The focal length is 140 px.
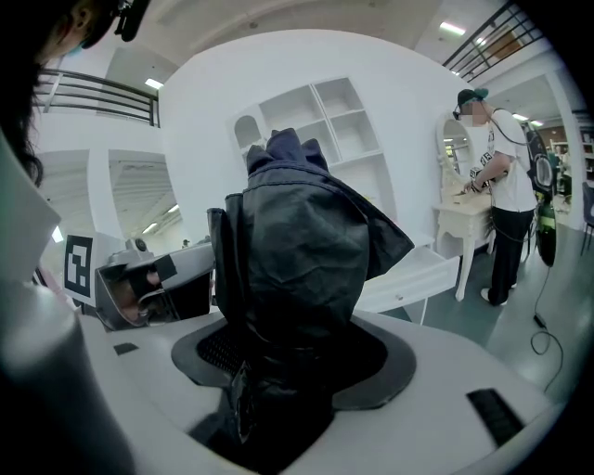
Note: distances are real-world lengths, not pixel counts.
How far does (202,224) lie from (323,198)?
167.6 cm

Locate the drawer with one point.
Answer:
(412,270)

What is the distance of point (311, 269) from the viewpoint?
72 mm

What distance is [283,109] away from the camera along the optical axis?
0.930m

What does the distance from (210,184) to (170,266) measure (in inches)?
58.45

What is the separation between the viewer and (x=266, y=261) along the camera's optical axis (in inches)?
2.88

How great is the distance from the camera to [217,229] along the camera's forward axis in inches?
2.84

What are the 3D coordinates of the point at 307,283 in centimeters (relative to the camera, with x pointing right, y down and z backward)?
(0.6, 2.5, -7.2)

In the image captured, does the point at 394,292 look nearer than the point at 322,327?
No

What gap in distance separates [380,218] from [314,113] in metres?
1.328

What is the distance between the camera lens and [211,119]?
1027mm

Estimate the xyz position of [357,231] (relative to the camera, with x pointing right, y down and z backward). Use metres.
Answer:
(0.035, -0.003, -0.078)

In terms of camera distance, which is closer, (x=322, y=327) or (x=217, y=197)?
(x=322, y=327)

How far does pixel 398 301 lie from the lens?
1.447 ft

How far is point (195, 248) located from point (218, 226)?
5.8 centimetres

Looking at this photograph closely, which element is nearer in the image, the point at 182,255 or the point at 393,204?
the point at 182,255

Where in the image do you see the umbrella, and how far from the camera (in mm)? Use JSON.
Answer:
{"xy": [295, 248], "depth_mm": 71}

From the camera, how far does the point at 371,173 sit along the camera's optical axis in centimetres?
101.5

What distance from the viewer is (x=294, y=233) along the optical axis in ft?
0.235
